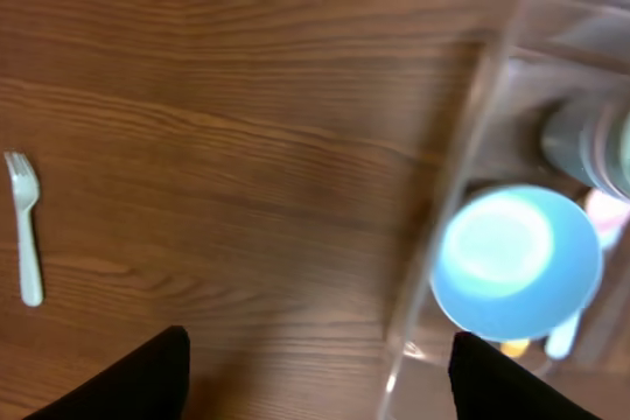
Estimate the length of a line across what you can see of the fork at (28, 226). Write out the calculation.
Actual size ≈ 15.7 cm
Edges: (19, 153), (38, 306)
Size in pixels = √((38 − 19)² + (306 − 153)²) = 154 px
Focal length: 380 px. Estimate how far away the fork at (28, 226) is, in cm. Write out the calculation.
Distance = focal length × actual size / size in pixels = 380 × 15.7 / 154 = 38.7 cm
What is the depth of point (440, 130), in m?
0.32
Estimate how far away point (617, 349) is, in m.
0.35
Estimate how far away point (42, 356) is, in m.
0.41
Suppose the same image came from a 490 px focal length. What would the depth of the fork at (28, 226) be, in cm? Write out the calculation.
Distance = focal length × actual size / size in pixels = 490 × 15.7 / 154 = 50.0 cm
